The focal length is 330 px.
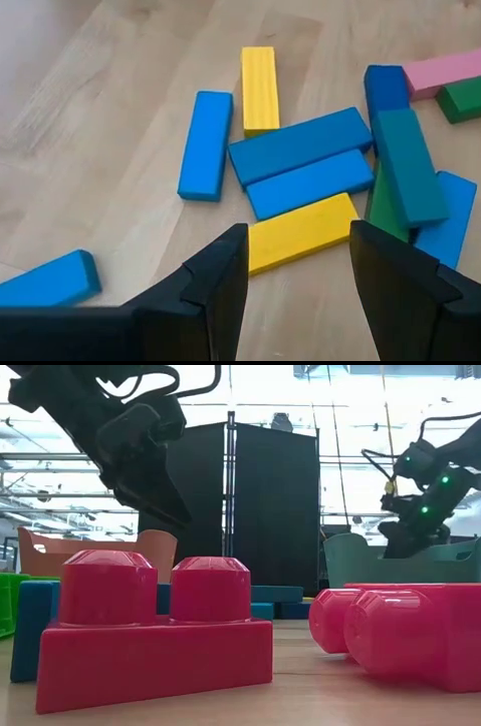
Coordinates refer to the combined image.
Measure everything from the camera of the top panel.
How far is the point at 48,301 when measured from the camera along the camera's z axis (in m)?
0.178

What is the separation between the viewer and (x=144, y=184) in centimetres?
22.0

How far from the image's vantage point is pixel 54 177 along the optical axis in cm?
22.5

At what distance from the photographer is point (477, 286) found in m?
0.061

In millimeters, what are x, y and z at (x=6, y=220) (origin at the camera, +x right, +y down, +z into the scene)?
(-143, 25, 214)

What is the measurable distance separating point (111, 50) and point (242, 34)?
0.342 ft

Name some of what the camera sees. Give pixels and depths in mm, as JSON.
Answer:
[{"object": "yellow bar", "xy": [300, 232], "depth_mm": 185}]

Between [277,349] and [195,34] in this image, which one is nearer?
[277,349]

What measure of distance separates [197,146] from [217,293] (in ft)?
0.509

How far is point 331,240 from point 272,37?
0.573ft

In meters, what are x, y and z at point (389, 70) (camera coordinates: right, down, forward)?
(0.106, -0.078, 0.229)

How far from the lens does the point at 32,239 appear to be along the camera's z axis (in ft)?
0.683

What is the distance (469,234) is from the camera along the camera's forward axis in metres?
0.193

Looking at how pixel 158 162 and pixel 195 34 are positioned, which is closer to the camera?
pixel 158 162

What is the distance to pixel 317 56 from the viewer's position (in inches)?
10.16

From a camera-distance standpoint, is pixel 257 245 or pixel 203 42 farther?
pixel 203 42

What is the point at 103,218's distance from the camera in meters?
0.211

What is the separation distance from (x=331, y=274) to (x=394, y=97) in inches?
4.95
